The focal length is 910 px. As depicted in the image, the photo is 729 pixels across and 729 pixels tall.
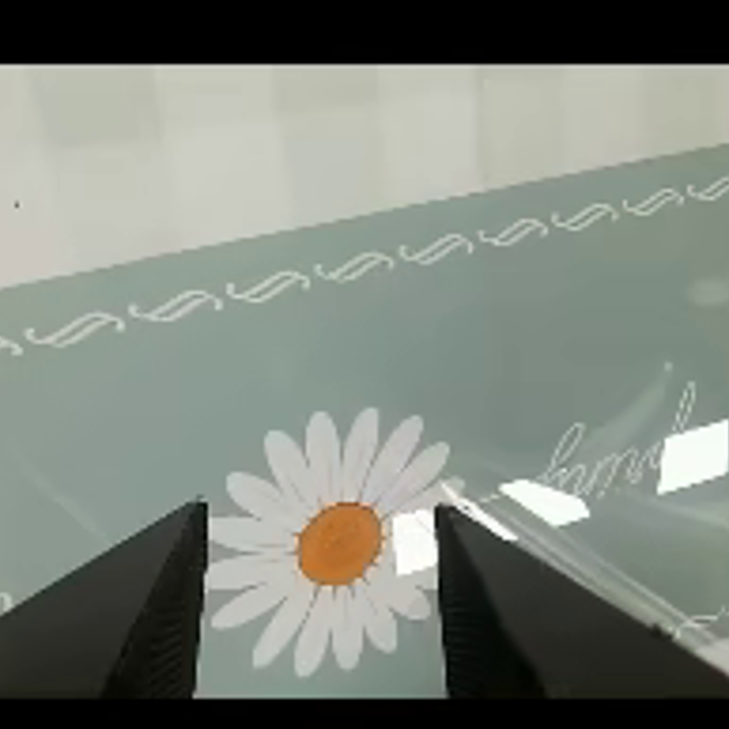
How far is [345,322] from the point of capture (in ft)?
1.12

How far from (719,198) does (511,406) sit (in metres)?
0.13

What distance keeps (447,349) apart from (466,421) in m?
0.03

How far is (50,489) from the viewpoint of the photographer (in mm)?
309

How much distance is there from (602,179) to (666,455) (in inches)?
5.42

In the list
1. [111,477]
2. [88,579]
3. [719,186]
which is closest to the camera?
[88,579]

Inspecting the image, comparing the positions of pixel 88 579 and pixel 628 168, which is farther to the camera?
pixel 628 168

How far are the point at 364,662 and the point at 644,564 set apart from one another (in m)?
0.15

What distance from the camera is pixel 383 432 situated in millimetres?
359

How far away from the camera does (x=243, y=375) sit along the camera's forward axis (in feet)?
1.08

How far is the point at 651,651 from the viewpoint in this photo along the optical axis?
0.256 ft

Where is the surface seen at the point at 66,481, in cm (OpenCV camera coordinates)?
(-10.3, 4.1, 31.0)

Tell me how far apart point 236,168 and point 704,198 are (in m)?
0.21

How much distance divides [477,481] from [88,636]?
0.32 m

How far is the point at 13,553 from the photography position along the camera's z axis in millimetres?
309

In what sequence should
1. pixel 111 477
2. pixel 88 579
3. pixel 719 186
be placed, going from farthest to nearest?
pixel 719 186 → pixel 111 477 → pixel 88 579

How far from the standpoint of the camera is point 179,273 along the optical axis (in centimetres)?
30.9

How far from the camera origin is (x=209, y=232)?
1.018 ft

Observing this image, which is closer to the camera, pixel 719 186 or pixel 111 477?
pixel 111 477

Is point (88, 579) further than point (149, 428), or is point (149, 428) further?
point (149, 428)

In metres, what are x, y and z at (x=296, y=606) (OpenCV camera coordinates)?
(-0.027, 0.098, 0.362)

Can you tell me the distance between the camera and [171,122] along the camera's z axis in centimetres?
29.6

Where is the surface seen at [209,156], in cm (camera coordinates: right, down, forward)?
(-5.2, -6.9, 30.4)
